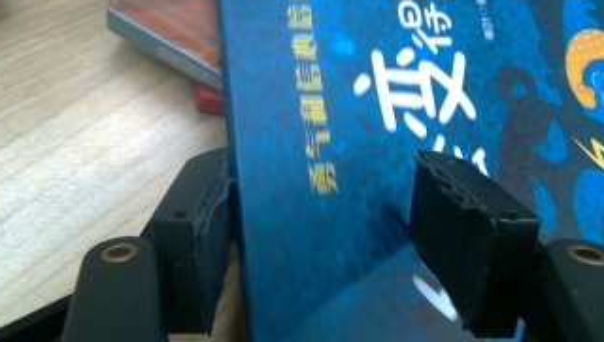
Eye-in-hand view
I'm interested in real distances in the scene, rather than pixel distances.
Straight-line distance, the spot at pixel (372, 189) to the spot at pixel (318, 129): 2.1 centimetres.
The depth at the spot at pixel (348, 48) is 11.5 centimetres.
The distance from the spot at pixel (72, 222) to the spot at pixel (538, 93) is 15.7 centimetres.
Looking at the spot at pixel (72, 222) and the spot at pixel (538, 93), the one further back is the spot at pixel (538, 93).
The camera is separated from the spot at pixel (327, 61) by 11.0 centimetres.
The 3D distance between the spot at pixel (327, 61) and the spot at pixel (33, 57) comes to 8.5 centimetres.
The photo places the spot at pixel (372, 189) at a depth of 10.5 centimetres.
